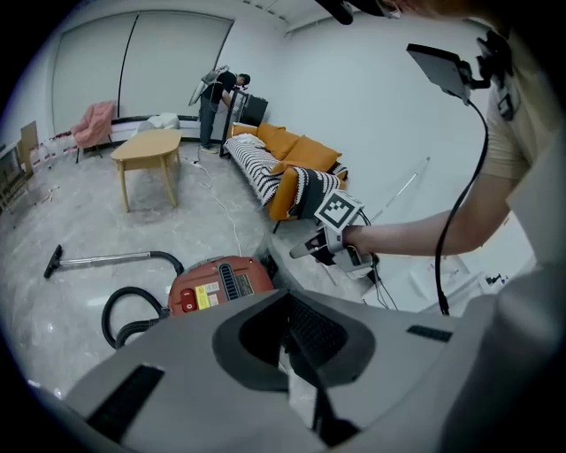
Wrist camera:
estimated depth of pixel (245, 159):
123.4 cm.
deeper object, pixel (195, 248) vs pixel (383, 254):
Pixel (383, 254).
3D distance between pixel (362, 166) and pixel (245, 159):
110.8 cm.
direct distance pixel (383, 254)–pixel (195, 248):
146.8 cm.
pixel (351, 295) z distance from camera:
92.8 cm.
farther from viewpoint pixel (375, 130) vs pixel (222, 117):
Pixel (222, 117).
